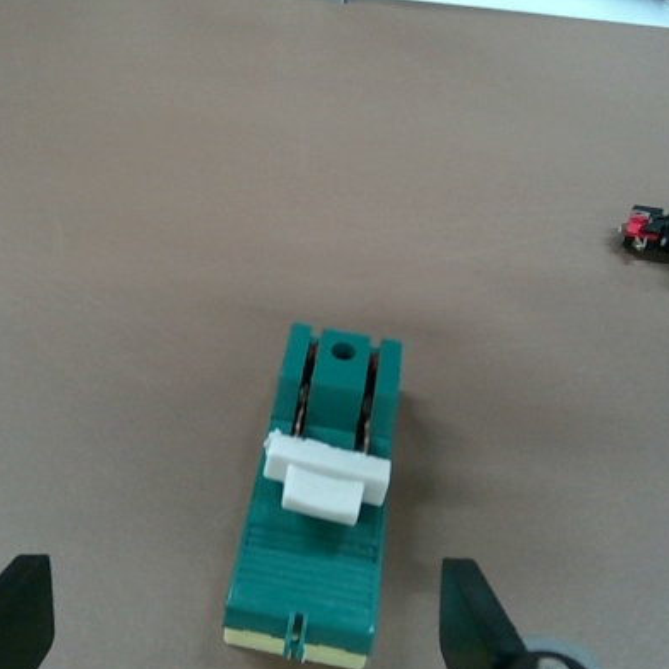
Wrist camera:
What distance along the pointing axis separates the jaws from the switch located at column 314, row 526?
A. 40 mm
B. 10 mm
C. 81 mm
D. 19 mm
=> A.
fingertips to the white lever located at column 327, row 477, forward component along the tool axis only?
A. 22 mm
B. 56 mm
C. 89 mm
D. 35 mm
=> D.
Tell me how to nudge the arm so it's aiming right at the switch located at column 314, row 526.
=> 18 mm to the right, 3 mm up
What's the sideways correction so the jaws line up with the white lever located at column 327, row 477?
A. 22 mm to the right
B. 22 mm to the left
=> A.
According to the camera on the gripper, do we move up or down to point at the white lever located at column 327, row 477?
A. down
B. up
=> B.
